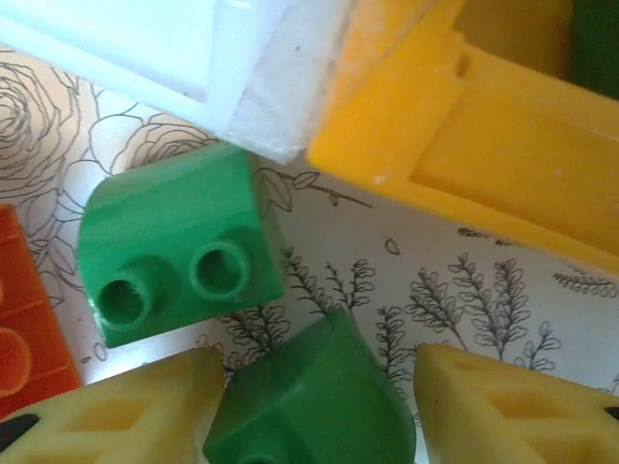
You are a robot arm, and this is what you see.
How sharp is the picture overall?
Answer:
It is fairly soft, with the gripper fingers at the bottom edge looking blurry.
Current distance from fingertips to the green lego at (303, 376) in cm? Format: JSON
Answer:
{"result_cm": 2.0}
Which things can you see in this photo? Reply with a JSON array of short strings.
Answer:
["green toy block with two round studs", "green block between the gripper fingers", "orange-red block", "yellow-orange plastic container", "white plastic object", "yellow gripper fingers", "white surface with line drawings of flowers and leaves"]
I want to know the distance between the gripper fingertips and the orange-yellow bin at (472, 110). Use cm. Format: JSON
Answer:
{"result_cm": 6.5}
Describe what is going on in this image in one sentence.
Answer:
A gripper with yellow fingers is positioned around a green block, with other colourful plastic pieces nearby on a surface printed with plant drawings.
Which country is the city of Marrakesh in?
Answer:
Marrakesh is in Morocco.
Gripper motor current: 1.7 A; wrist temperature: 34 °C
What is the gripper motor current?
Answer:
1.7 A
